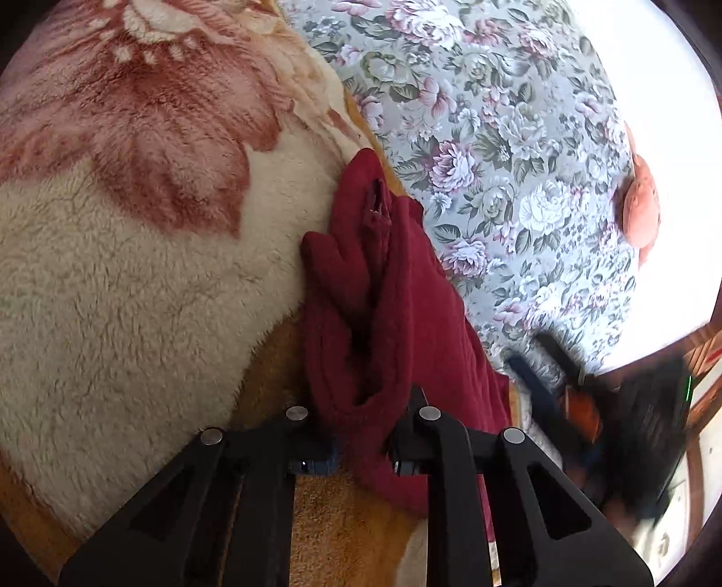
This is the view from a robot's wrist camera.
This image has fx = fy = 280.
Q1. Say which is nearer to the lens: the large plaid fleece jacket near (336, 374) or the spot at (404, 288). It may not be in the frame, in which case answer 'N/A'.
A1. N/A

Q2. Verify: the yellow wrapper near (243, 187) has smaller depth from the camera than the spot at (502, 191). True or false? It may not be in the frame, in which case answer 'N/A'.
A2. N/A

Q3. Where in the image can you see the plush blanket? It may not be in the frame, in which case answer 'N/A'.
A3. (136, 315)

